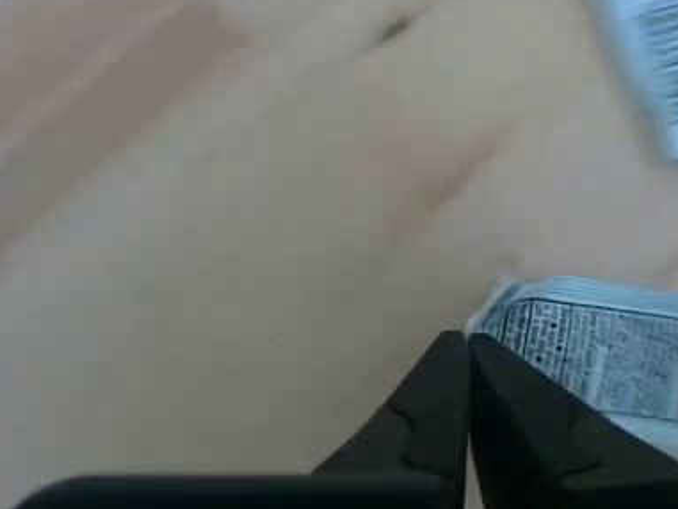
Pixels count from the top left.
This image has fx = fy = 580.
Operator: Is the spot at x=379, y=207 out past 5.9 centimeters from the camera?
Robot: Yes.
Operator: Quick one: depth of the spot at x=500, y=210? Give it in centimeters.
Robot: Roughly 11.4 centimeters.
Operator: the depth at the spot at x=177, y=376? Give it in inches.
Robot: The camera is 4.5 inches from the spot at x=177, y=376.
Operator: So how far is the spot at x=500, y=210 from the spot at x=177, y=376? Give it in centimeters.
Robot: Estimated: 7.0 centimeters.
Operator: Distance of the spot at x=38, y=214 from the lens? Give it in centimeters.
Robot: Roughly 11.8 centimeters from the viewpoint.
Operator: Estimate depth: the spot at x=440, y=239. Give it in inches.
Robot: I'd say 4.5 inches.
